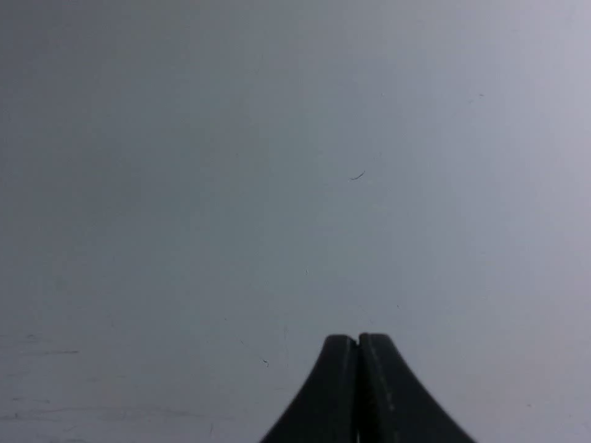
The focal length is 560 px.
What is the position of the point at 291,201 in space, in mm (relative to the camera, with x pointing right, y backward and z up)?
(-2, -337, 12)

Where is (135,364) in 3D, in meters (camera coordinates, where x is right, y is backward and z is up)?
(-0.092, -0.332, -0.083)

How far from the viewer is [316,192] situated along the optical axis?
1.108 ft

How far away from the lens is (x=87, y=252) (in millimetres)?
334

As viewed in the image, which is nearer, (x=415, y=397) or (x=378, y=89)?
(x=415, y=397)

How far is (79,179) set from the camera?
1.097ft

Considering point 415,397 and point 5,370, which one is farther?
point 5,370

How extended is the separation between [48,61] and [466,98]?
0.248 metres

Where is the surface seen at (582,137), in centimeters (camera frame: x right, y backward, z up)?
(18.2, -34.4, 5.4)

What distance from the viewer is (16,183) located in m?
0.334

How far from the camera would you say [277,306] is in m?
0.335

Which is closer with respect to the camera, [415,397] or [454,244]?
[415,397]

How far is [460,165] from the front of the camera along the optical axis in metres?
0.342

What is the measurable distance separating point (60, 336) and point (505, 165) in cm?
28.5

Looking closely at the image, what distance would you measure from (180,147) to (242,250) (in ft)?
0.231

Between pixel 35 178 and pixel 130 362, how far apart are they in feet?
0.390

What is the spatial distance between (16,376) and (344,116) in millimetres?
242

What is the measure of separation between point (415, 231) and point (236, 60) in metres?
0.149

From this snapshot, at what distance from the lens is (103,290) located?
0.334 metres

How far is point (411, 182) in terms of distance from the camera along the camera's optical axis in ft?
1.116

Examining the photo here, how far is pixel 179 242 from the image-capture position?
33.5cm
